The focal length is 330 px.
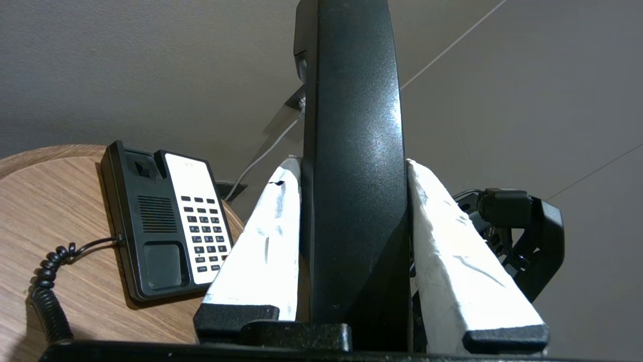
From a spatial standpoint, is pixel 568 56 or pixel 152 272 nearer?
pixel 152 272

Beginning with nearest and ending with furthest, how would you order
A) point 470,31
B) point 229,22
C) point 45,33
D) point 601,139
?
point 45,33, point 229,22, point 601,139, point 470,31

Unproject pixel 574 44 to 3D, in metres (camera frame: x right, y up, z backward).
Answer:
(0.592, 0.328, -0.756)

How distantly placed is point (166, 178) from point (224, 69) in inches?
9.04

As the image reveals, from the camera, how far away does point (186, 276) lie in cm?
41.5

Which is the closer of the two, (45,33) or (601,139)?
(45,33)

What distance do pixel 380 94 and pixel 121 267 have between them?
404 mm

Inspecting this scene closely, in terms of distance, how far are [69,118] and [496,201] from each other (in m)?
0.570

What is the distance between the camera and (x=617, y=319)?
661 mm

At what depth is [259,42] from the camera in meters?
0.568

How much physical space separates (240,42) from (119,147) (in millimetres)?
258

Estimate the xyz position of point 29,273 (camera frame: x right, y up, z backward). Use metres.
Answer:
(-0.289, -0.088, -0.317)

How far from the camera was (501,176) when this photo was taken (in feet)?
2.597

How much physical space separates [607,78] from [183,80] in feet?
2.883

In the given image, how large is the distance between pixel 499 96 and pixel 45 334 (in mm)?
954

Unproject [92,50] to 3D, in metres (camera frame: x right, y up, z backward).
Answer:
(-0.299, 0.174, -0.418)

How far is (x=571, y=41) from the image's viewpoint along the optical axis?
2.497ft

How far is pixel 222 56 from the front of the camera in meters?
0.546

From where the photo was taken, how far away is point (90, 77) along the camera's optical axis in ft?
1.459

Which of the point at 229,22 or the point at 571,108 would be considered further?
the point at 571,108

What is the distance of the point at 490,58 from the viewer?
85.5 cm

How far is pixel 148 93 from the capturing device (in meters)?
0.519

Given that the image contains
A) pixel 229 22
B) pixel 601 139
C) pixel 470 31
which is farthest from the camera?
pixel 470 31
